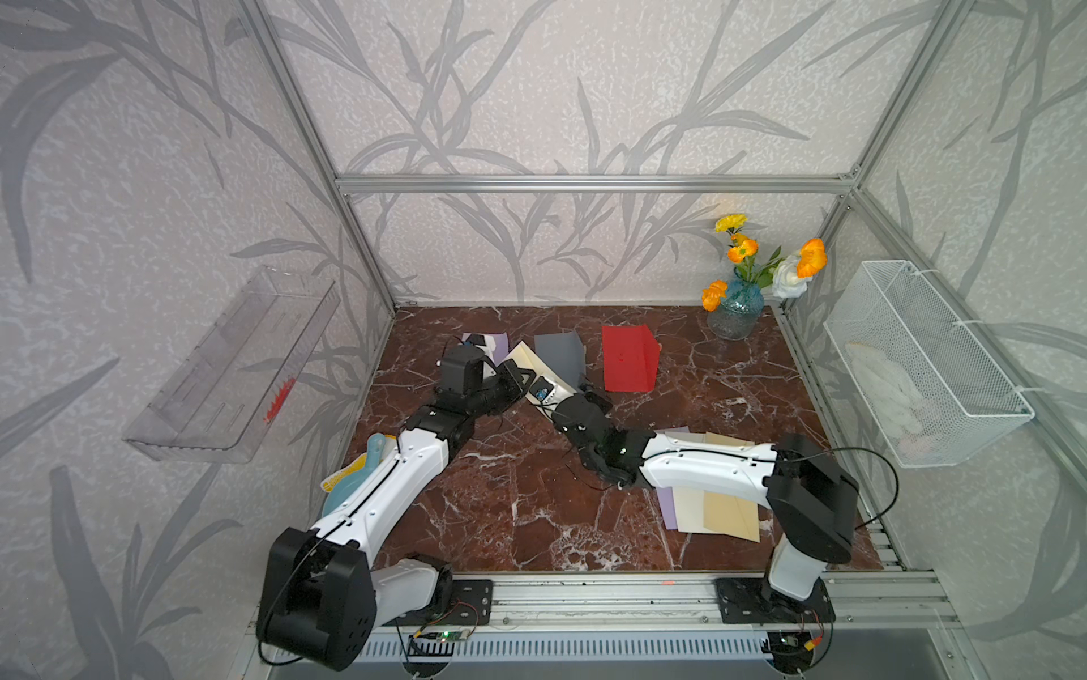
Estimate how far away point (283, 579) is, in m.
0.40
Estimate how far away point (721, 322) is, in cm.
112.2
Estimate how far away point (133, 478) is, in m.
0.55
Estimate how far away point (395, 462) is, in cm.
51.9
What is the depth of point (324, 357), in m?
0.96
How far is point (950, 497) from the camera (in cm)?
75.2
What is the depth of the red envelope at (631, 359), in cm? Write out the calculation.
Real size ≈ 14.7 cm
Edge pixels: (603, 360), (659, 358)
Size in pixels = √((659 − 603)² + (360 − 358)²) = 56 px
Focal length ≈ 420 px
Distance = focal length × real size ÷ size in pixels = 420 × 14.7 ÷ 56 = 110.2 cm
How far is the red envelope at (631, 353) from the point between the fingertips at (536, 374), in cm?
37.9
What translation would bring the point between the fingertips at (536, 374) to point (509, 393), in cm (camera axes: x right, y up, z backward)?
-3.9, -2.5, 9.2
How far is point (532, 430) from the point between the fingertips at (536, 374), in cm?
21.0
